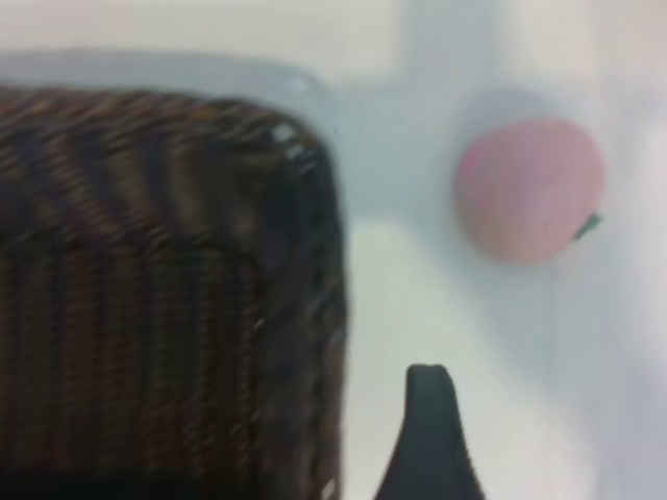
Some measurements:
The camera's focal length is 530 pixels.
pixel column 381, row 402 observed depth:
286 mm
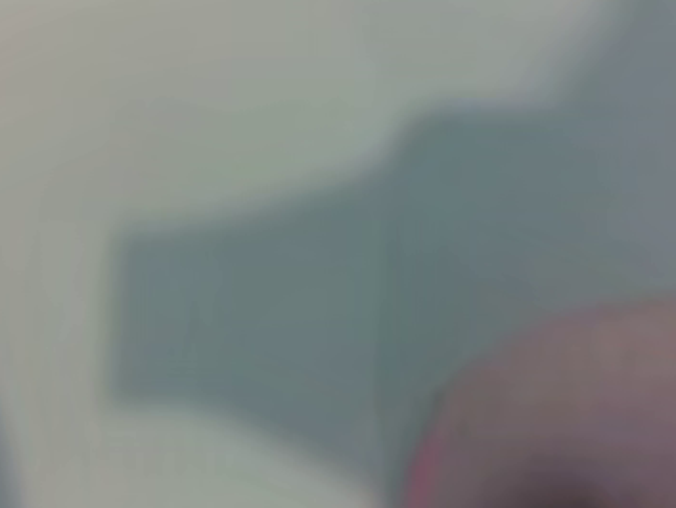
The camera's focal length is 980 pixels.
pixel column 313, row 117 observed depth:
153 mm
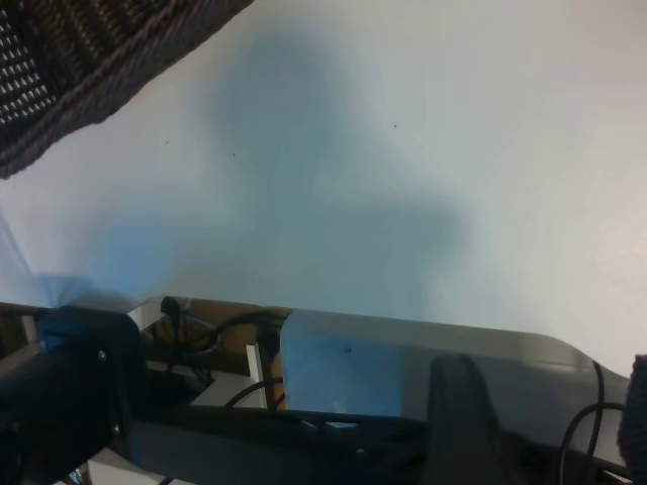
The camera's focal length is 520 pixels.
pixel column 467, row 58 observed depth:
316 mm
